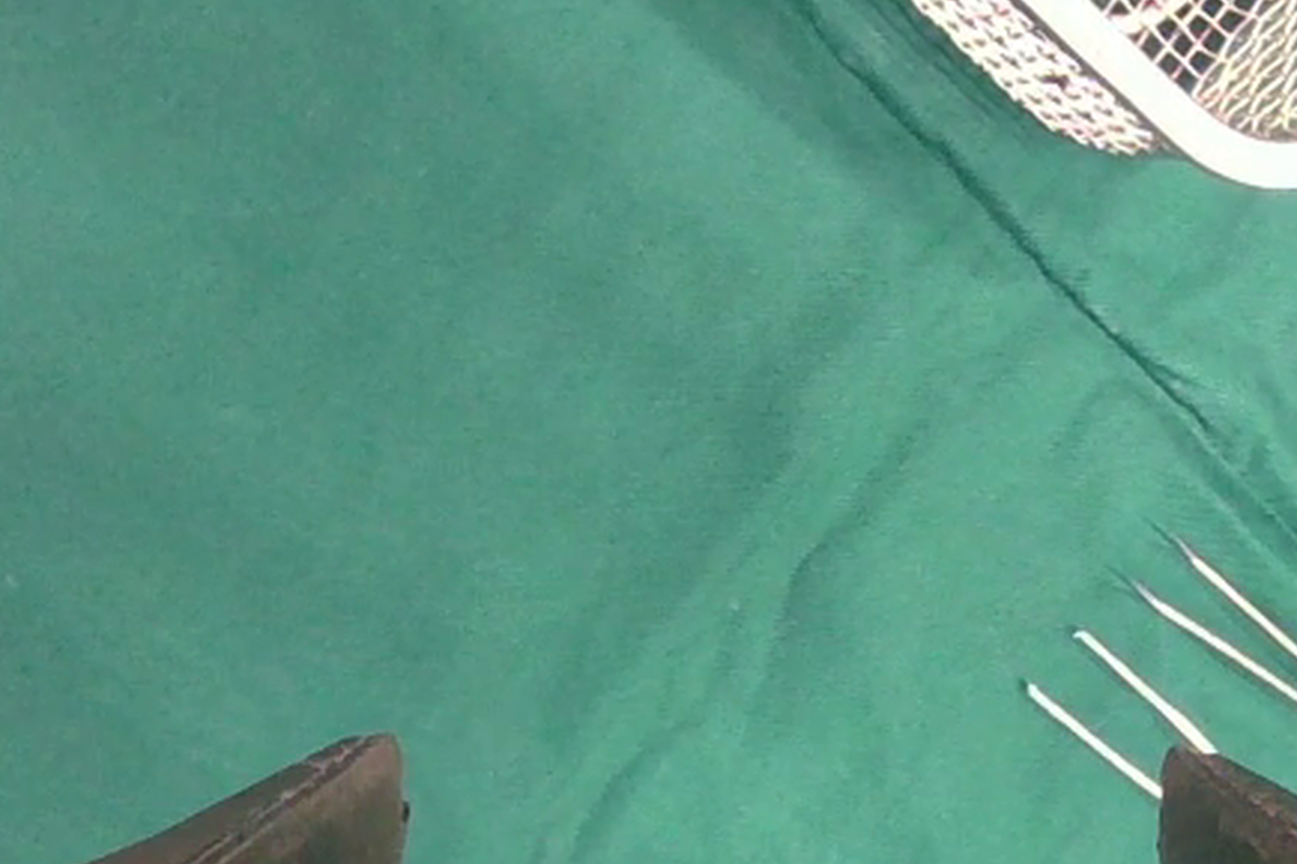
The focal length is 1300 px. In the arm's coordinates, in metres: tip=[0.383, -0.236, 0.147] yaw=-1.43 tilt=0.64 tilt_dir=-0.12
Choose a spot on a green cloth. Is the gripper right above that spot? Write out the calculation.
Green cloth: at (291, 318)
Going straight down, the gripper lands at: (670, 545)
Offset right in the image ≈ -0.070 m
Offset up in the image ≈ 0.047 m
Image right, in the arm's axes = (cos(yaw), sin(yaw)) = (cos(-1.43), sin(-1.43)) = (0.140, -0.990)
Image up, in the arm's axes = (-sin(yaw), cos(yaw)) = (0.990, 0.140)
Move = offset right · image right + offset up · image up = -0.070 · (0.140, -0.990) + 0.047 · (0.990, 0.140) = (0.037, 0.076) m
Goal = tip + move = (0.383, -0.236) + (0.037, 0.076) = (0.420, -0.160) m
Length of the move = √(0.037² + 0.076²) = 0.085 m
Lined up (within 0.02 m)? 0.085 ≥ 0.02, so no
